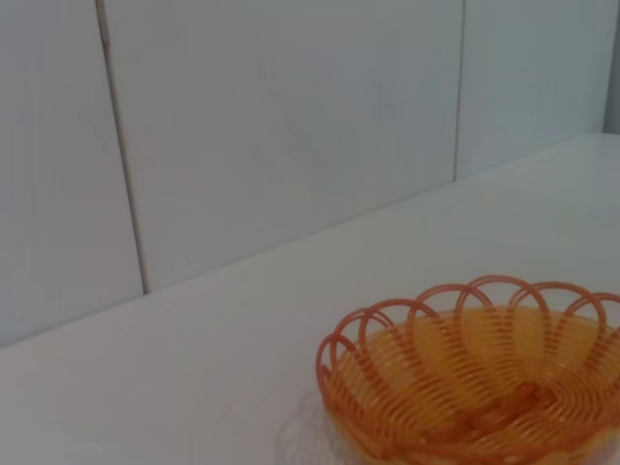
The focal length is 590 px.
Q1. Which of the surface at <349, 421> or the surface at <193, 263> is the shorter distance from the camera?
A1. the surface at <349, 421>

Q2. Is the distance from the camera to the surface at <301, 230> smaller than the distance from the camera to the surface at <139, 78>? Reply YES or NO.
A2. NO

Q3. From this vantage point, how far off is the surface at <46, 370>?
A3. 0.364 metres

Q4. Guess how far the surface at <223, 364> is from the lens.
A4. 0.360 metres

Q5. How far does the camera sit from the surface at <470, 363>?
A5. 0.322 metres

